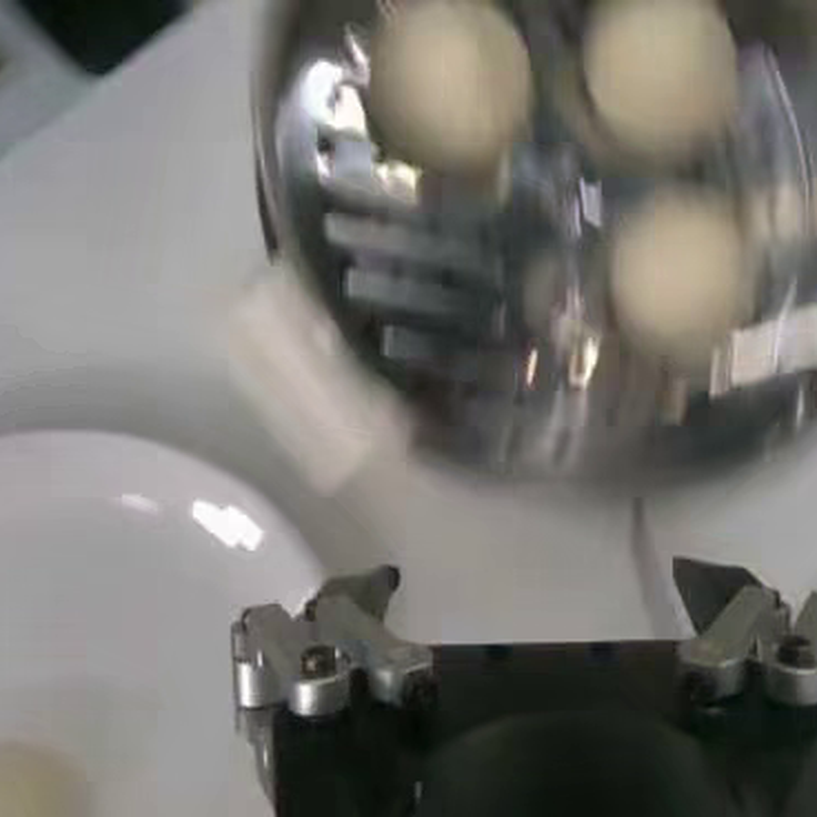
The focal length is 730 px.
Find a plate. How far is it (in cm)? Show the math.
Pixel: (27, 596)
Endpoints: (62, 434), (62, 755)
Apparent size = 755 − 434 = 321 px
True size ≈ 19.1 cm
Distance = focal length × true size ÷ apparent size = 730 × 19.1 ÷ 321 = 43.4 cm
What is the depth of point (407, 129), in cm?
32.9
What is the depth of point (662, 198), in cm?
37.2
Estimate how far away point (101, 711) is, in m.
0.433
